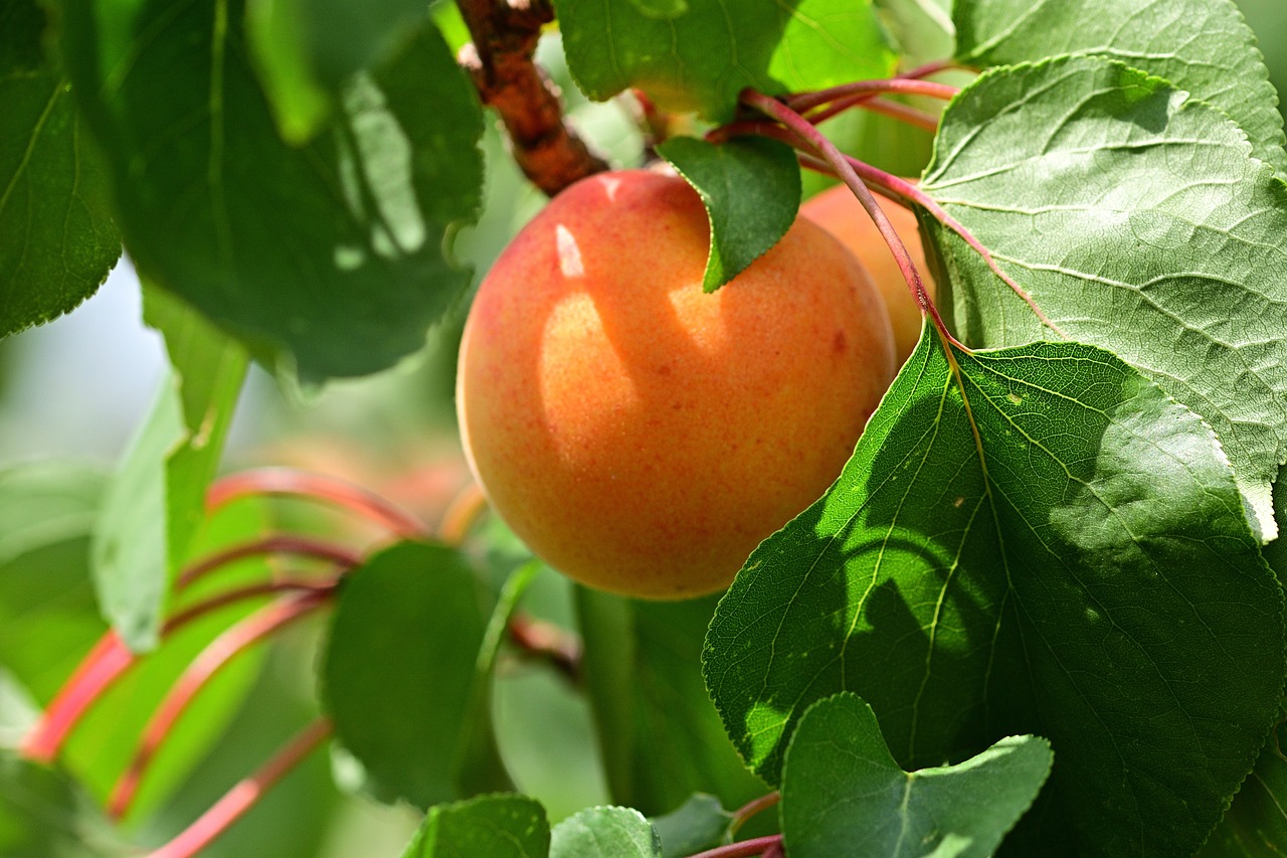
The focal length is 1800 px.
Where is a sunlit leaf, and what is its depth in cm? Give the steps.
Pixel: (895, 797)
Opposite edges: (784, 781), (1031, 802)
Apparent size = sqrt((1031 - 784)^2 + (802 - 781)^2) = 248 px
Real size: about 2.3 cm
Distance from the camera = focal length * real size / apparent size = 1800 * 2.3 / 248 = 16.7 cm
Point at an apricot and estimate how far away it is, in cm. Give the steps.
Pixel: (662, 386)
Opposite edges: (461, 433), (890, 333)
Apparent size = sqrt((890 - 461)^2 + (433 - 333)^2) = 441 px
Real size: about 4.9 cm
Distance from the camera = focal length * real size / apparent size = 1800 * 4.9 / 441 = 20.0 cm
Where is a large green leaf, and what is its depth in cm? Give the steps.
Pixel: (165, 472)
Opposite edges: (124, 639), (203, 320)
Apparent size = sqrt((203 - 124)^2 + (639 - 320)^2) = 329 px
Real size: about 4.7 cm
Distance from the camera = focal length * real size / apparent size = 1800 * 4.7 / 329 = 25.7 cm
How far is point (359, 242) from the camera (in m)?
0.180
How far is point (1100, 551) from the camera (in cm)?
18.0
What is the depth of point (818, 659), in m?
0.185
